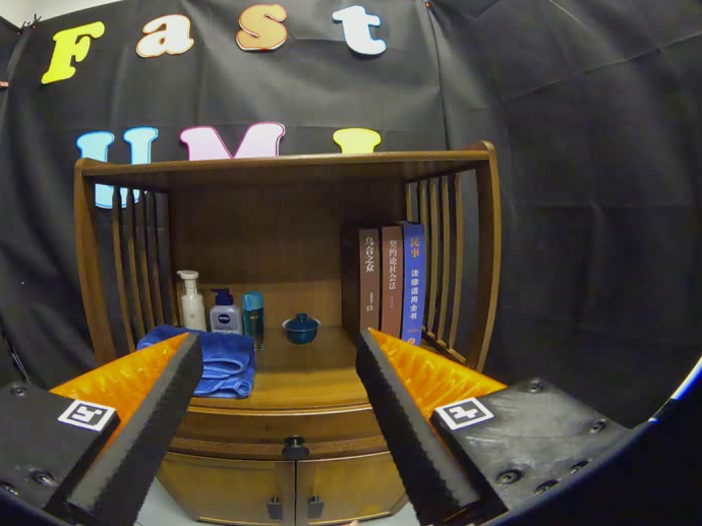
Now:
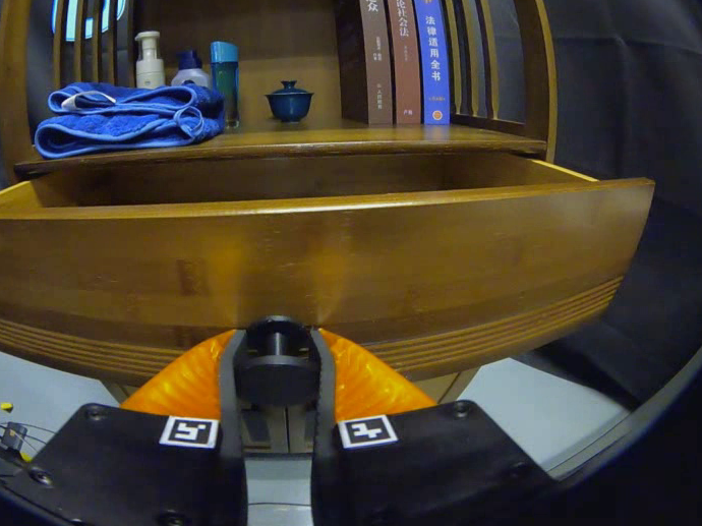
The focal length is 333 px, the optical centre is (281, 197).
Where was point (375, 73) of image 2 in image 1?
[367, 320]
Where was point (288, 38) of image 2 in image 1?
[301, 263]
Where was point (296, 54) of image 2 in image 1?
[307, 278]
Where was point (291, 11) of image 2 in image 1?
[304, 239]
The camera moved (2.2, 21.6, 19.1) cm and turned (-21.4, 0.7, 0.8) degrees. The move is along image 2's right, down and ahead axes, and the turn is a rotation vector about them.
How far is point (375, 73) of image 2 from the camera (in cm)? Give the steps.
Same point in image 1: (367, 320)
Lens distortion: too large to triangulate
Depth: about 39.8 cm
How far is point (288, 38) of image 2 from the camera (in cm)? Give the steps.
Same point in image 1: (301, 263)
Lens distortion: too large to triangulate
Depth: about 52.4 cm
